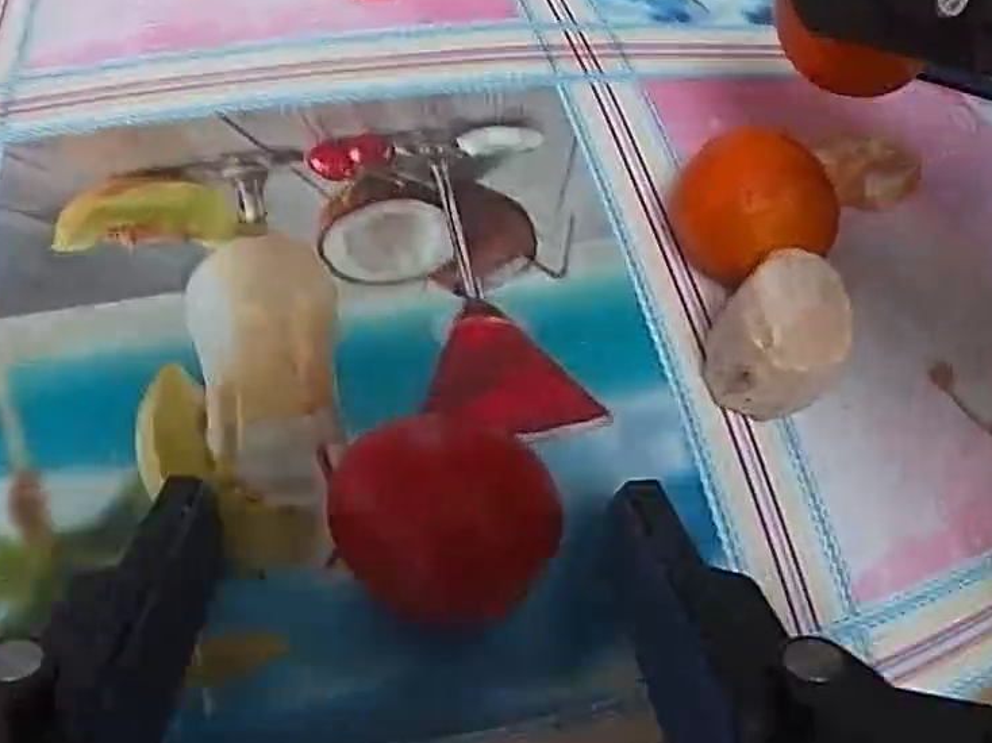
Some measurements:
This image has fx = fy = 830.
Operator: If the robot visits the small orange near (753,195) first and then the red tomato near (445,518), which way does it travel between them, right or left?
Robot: left
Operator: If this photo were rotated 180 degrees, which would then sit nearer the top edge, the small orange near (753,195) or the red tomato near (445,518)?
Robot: the red tomato
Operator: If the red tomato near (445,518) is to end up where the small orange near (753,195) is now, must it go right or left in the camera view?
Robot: right
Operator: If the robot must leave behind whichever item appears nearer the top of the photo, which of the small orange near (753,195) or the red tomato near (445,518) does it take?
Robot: the red tomato
